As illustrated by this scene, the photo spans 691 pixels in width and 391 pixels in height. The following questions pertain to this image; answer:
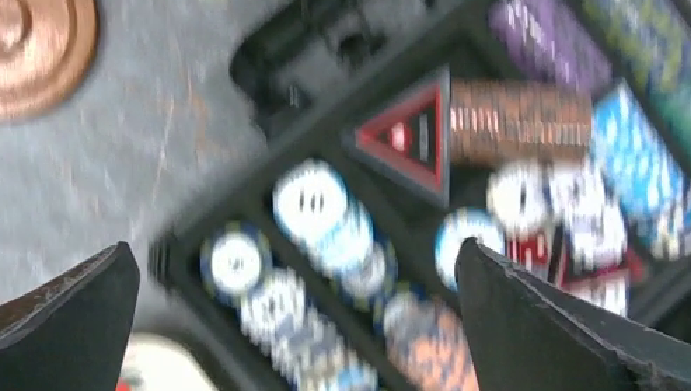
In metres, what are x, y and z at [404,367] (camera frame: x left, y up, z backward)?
(-0.031, -0.094, -0.334)

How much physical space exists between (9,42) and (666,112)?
365 millimetres

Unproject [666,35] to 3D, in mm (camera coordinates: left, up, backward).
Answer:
(-175, 88, -342)

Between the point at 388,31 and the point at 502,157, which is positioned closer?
the point at 502,157

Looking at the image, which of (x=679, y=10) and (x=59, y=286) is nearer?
(x=59, y=286)

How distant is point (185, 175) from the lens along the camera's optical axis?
0.353 metres

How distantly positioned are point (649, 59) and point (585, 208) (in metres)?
0.088

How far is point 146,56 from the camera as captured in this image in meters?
0.344

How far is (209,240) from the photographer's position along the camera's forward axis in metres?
0.313

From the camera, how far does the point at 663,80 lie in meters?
0.343

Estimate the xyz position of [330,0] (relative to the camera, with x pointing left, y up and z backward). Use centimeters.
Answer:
(0.9, 11.1, -34.3)

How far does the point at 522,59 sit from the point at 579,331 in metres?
0.263

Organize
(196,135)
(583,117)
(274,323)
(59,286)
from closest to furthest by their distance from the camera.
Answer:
(59,286)
(583,117)
(274,323)
(196,135)

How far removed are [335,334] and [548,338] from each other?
0.245m

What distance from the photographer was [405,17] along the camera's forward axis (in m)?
0.375

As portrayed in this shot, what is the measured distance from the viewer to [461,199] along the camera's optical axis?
33.5 cm

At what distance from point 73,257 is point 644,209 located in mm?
325

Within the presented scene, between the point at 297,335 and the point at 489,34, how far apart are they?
19.3 cm

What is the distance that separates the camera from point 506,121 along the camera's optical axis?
309mm

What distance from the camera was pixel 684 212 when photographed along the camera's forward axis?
0.352 meters

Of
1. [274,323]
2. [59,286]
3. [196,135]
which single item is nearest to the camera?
[59,286]

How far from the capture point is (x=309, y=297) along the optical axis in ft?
1.082
